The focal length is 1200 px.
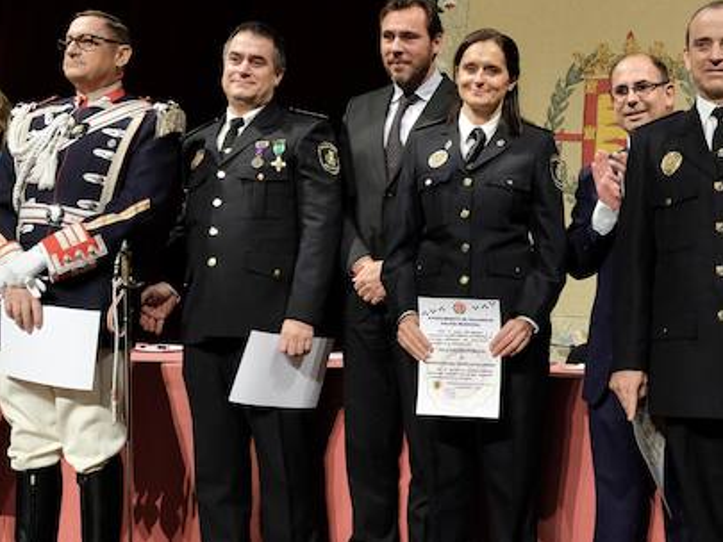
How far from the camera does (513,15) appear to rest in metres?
5.61

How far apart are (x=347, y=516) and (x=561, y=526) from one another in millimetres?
654

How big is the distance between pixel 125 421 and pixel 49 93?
132 inches

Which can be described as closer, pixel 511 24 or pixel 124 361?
pixel 124 361

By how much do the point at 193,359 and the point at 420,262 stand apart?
0.74 metres

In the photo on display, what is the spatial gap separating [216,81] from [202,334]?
2903 millimetres

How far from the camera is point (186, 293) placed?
351 cm

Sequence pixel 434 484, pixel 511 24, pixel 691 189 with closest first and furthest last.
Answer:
pixel 691 189, pixel 434 484, pixel 511 24

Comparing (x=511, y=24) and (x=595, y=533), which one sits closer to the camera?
(x=595, y=533)

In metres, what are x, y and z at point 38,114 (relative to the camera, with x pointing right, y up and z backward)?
(-0.87, 0.43, -3.39)

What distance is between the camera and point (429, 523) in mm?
3300

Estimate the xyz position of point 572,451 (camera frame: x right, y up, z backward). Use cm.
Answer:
(58, -50, -332)

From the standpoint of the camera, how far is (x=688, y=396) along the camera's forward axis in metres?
2.55

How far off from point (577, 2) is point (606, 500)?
3.00 meters

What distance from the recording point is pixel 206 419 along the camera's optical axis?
344 cm

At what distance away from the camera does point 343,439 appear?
11.8 ft

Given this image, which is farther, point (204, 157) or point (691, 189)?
point (204, 157)

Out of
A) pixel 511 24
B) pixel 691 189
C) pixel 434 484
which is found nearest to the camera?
pixel 691 189

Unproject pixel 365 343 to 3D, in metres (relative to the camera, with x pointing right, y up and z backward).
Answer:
(0.01, -0.20, -3.36)

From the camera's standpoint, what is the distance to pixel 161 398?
3.87 m

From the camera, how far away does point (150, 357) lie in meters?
3.98

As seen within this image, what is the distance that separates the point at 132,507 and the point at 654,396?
73.5 inches

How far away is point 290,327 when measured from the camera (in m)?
3.29
